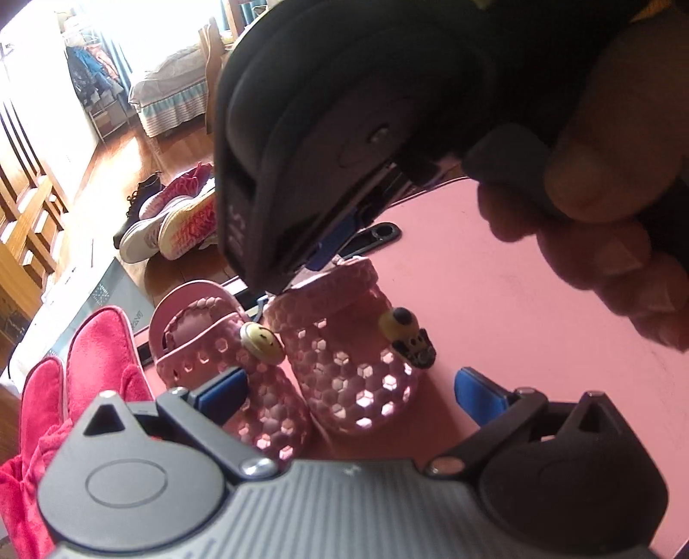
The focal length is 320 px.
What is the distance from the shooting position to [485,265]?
0.23 m

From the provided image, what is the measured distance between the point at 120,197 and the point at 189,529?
160.6 centimetres

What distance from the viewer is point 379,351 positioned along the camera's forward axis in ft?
0.49

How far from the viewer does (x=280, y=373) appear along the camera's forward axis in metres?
0.16

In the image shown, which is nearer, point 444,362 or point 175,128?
point 444,362

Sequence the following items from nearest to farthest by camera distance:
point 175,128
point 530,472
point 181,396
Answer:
point 530,472 → point 181,396 → point 175,128

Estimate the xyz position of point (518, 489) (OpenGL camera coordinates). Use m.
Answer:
(0.032, -0.037, -0.047)

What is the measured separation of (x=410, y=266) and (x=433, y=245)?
0.03 metres

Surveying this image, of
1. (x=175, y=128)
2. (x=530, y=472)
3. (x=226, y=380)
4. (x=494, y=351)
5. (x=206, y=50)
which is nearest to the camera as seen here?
(x=530, y=472)

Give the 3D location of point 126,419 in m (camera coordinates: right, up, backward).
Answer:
(-0.064, -0.035, -0.069)

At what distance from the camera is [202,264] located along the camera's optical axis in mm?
697

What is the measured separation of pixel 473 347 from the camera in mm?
186

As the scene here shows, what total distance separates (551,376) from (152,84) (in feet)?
7.07

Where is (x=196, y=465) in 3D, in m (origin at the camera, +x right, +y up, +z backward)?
(-0.034, -0.037, -0.056)

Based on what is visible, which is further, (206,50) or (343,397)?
(206,50)

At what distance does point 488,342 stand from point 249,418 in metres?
0.14

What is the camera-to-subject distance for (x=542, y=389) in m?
0.16

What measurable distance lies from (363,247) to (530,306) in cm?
13.7

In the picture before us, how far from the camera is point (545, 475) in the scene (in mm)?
49

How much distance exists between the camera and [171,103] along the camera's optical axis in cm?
146.2

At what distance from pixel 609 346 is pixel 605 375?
24mm

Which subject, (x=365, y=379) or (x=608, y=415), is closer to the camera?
(x=608, y=415)

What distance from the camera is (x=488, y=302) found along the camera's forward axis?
0.20 m
